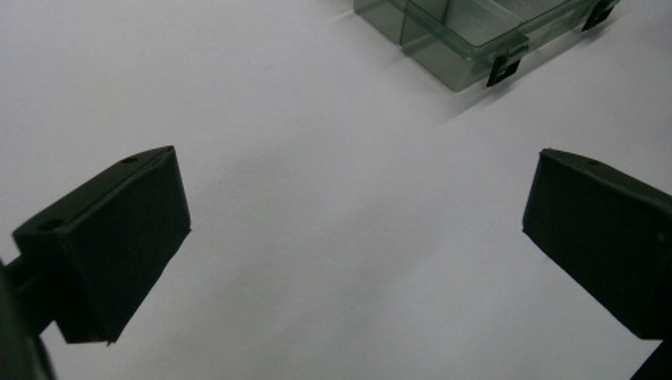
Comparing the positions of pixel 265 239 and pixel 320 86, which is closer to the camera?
pixel 265 239

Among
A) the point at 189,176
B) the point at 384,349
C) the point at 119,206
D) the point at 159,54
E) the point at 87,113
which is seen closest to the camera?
the point at 119,206

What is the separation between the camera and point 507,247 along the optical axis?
193 millimetres

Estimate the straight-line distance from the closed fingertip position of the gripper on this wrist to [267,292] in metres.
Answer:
0.098

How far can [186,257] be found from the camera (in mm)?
185

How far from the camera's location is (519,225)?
201mm

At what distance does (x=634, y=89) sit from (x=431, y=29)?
168 mm

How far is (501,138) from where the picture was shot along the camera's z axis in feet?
0.764

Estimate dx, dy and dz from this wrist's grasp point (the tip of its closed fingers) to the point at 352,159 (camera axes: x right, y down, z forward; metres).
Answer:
(0.006, -0.015, 0.113)

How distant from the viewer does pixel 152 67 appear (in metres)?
0.258

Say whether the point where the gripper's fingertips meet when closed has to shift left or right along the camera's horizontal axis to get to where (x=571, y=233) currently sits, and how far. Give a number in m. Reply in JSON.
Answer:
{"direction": "right", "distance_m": 0.050}

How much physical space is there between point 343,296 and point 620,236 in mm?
129

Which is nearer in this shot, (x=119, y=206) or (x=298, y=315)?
(x=119, y=206)

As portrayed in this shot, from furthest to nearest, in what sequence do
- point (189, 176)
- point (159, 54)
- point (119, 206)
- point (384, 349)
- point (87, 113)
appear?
point (159, 54), point (87, 113), point (189, 176), point (384, 349), point (119, 206)

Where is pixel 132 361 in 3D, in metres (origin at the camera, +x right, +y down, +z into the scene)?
(-0.095, 0.080, 0.158)

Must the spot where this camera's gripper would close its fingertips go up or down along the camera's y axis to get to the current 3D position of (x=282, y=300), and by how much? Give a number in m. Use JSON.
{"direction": "down", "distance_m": 0.061}

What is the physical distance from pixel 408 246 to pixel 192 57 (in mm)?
215

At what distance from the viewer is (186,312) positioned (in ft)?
0.558

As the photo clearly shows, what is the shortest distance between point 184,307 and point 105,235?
12.4cm

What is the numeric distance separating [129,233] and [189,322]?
118 millimetres

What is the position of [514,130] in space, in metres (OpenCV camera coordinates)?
(0.123, -0.041, 0.236)

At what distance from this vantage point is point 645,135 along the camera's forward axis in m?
0.237

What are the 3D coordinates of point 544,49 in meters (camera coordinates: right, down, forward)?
(0.171, -0.115, 0.280)

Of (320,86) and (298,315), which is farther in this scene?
(320,86)

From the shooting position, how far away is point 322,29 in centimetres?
28.7

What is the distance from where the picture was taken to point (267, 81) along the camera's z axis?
0.254 metres

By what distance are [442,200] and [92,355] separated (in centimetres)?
19.8
